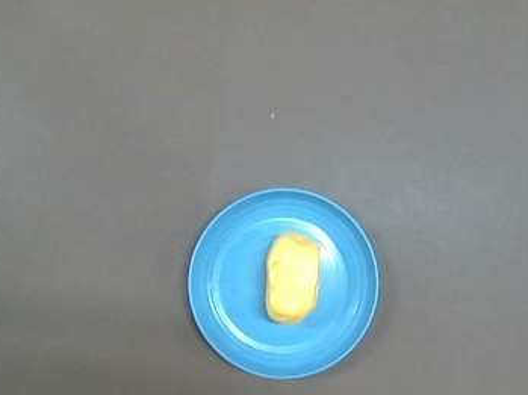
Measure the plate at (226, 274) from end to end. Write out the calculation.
Physical span: about 19.7 cm
Edges: (188, 283), (377, 283)
Span in pixels = 377 - 188 = 189 px
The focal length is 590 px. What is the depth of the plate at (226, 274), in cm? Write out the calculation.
Distance = focal length * physical span / span in pixels = 590 * 19.7 / 189 = 61.5 cm
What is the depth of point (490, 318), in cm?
63.1
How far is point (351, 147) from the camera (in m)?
0.63
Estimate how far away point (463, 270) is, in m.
0.63
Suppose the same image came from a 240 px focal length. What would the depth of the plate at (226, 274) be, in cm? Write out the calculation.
Distance = focal length * physical span / span in pixels = 240 * 19.7 / 189 = 25.0 cm
